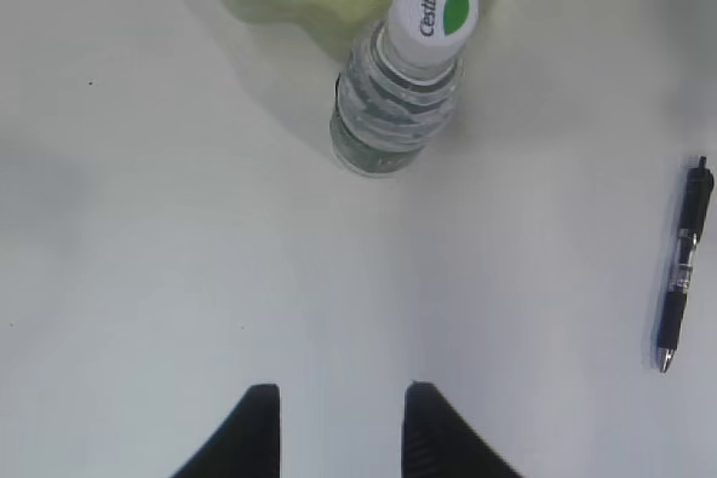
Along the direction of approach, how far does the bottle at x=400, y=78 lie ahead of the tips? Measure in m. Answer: 0.166 m
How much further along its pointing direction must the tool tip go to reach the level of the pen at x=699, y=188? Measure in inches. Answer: 11.6 in
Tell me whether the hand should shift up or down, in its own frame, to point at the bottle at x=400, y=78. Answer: Up
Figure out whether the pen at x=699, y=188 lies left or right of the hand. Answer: Right
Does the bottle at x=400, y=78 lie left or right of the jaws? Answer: Right
